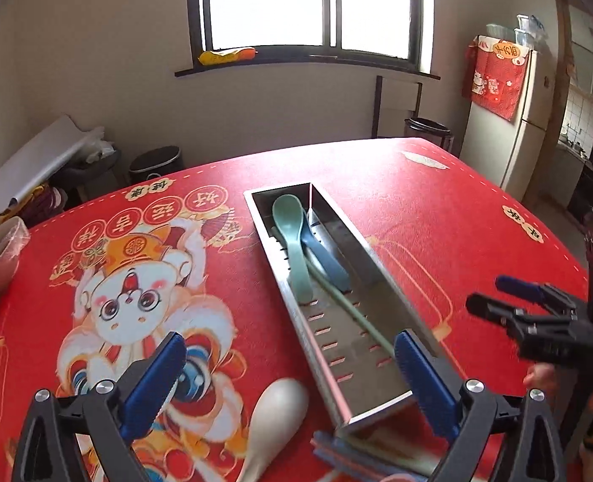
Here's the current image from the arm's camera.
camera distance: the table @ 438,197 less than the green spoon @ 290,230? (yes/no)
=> no
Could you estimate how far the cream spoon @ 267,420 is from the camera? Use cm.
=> 14.8 cm
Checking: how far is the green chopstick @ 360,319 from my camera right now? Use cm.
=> 22.5 cm
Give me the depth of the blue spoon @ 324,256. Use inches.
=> 10.5 in
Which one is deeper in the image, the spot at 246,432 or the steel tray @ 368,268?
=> the steel tray @ 368,268
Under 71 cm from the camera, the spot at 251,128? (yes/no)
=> no
